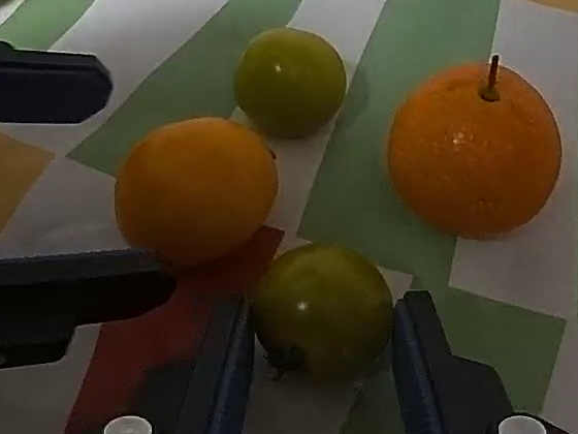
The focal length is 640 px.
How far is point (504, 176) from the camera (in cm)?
13.3
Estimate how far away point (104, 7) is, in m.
0.212
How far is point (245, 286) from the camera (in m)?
0.143
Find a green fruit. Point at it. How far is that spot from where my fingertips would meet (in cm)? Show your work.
Where the fingertips would meet: pixel (327, 316), depth ≈ 12.9 cm
Green fruit: pixel (323, 308), depth ≈ 11.3 cm
Ahead = object depth - fingertip depth = 11.3 - 12.9 = -1.6 cm
Right of the fingertips ≈ -0.1 cm
Down from the fingertips ≈ -0.6 cm
Straight-line distance = √(ahead² + right² + down²) = √((-1.6)² + (-0.1)² + (-0.6)²) = 1.7 cm
